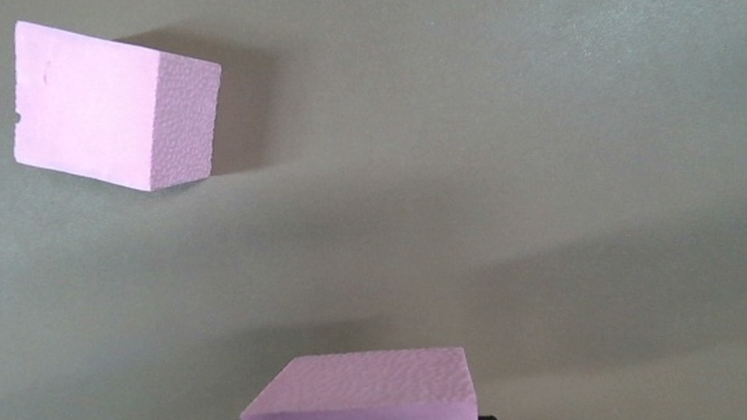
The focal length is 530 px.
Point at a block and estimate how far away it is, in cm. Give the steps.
Pixel: (116, 113)
Endpoints: (96, 177), (125, 44)
Span in pixels = sqrt((125 - 96)^2 + (177 - 44)^2) = 136 px
Real span ≈ 5.8 cm
Distance = focal length * real span / span in pixels = 530 * 5.8 / 136 = 22.6 cm
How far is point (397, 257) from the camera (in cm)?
28.9
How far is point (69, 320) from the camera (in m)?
0.316
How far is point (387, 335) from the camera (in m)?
0.299
